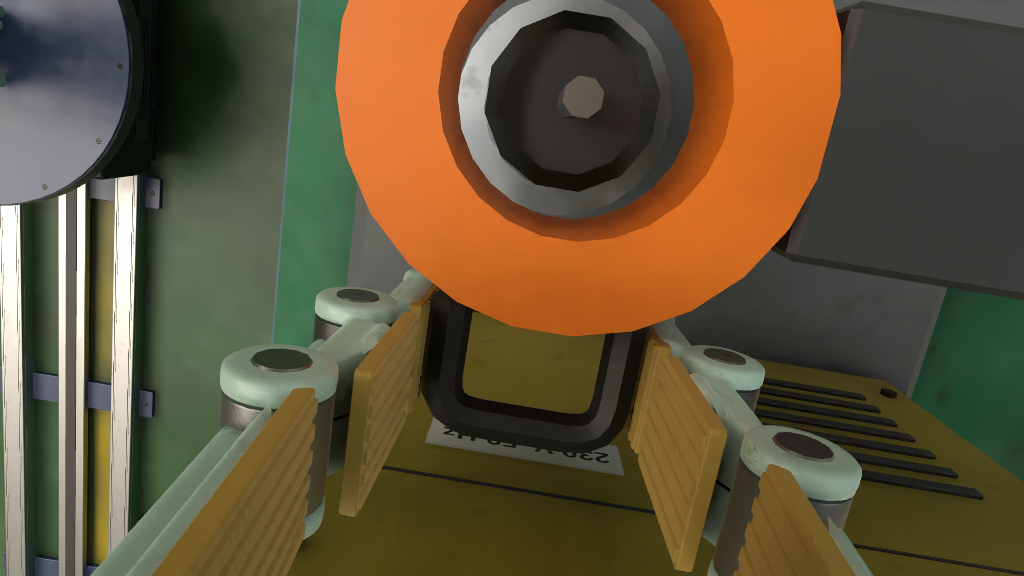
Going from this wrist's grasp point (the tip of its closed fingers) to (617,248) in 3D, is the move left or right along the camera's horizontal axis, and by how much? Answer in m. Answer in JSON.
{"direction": "right", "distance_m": 0.020}

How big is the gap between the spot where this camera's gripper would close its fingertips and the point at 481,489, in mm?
46

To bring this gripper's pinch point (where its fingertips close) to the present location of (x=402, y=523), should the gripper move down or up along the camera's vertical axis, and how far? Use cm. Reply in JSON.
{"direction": "down", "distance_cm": 4.4}

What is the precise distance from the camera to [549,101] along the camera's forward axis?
20.9 cm

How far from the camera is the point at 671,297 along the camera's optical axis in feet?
0.542

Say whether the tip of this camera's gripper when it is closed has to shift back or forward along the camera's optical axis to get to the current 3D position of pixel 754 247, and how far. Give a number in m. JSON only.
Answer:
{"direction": "back", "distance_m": 0.037}

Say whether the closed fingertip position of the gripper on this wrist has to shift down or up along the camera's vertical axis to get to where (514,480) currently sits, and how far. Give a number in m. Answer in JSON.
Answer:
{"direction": "down", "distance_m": 0.041}

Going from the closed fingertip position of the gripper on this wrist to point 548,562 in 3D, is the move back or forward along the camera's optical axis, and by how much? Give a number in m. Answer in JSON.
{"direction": "back", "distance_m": 0.019}

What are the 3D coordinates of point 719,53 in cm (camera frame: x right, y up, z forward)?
(4.9, 5.6, 16.0)

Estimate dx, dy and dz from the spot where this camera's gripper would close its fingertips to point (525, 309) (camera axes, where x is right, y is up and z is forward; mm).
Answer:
(-2, 16, -32)

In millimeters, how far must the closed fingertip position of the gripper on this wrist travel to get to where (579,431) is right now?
25

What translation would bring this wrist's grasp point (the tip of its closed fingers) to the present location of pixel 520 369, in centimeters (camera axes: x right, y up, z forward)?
(-0.2, -1.7, 11.8)

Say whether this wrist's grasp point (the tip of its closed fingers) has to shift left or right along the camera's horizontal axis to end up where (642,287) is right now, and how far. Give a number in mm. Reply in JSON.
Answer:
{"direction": "right", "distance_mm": 26}

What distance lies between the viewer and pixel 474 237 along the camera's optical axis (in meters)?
0.163

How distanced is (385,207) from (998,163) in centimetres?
14.3

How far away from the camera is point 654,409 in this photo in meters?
0.170

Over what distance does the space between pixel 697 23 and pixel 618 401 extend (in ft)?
0.331

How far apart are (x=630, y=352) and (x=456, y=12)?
0.097 m

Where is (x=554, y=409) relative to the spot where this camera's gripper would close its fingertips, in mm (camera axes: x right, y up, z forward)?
(12, -29, 79)

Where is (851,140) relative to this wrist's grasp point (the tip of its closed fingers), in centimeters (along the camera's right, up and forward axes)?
(7.3, 5.5, -4.4)
